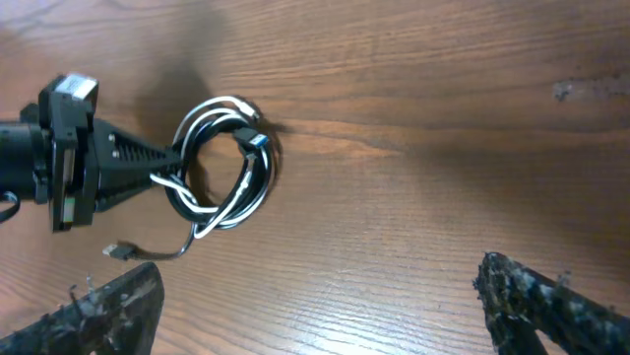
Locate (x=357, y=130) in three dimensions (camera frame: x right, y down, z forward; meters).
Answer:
(0.038, -0.038, 0.265)

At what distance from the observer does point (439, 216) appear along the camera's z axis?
22.5cm

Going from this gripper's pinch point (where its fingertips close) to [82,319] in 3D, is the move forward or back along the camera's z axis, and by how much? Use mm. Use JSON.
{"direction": "back", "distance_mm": 30}

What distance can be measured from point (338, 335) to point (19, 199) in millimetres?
250

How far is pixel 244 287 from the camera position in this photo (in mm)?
273

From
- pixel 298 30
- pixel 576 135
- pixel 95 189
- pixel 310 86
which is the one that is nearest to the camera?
pixel 576 135

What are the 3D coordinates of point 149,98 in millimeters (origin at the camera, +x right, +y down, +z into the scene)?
(-195, -93, 381)

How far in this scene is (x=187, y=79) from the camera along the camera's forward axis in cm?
36.2

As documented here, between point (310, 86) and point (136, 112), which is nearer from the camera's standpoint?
point (310, 86)

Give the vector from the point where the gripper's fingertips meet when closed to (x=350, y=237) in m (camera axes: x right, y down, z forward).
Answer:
(0.030, 0.012, 0.152)

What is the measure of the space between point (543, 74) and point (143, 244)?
38.1cm

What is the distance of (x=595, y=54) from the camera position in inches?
8.32

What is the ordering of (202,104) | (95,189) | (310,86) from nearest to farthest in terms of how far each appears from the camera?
(95,189) < (310,86) < (202,104)

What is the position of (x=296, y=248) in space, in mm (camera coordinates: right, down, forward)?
(-12, 60, 262)

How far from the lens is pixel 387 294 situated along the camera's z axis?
22.7 cm

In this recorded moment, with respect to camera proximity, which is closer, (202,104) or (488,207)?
(488,207)

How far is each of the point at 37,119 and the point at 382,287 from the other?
0.294m

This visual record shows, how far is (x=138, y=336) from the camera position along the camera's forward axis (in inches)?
3.33

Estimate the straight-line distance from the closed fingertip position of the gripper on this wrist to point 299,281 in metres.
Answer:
0.167

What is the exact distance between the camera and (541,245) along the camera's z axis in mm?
198

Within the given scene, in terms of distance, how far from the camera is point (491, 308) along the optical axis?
89 mm

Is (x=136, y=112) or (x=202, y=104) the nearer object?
(x=202, y=104)

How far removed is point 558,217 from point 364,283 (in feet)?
0.434

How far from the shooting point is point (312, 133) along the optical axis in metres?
0.282

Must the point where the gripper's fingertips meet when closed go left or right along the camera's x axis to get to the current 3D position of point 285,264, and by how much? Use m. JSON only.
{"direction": "left", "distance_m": 0.021}

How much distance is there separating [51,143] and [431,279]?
0.950 ft

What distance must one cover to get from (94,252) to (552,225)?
16.95 inches
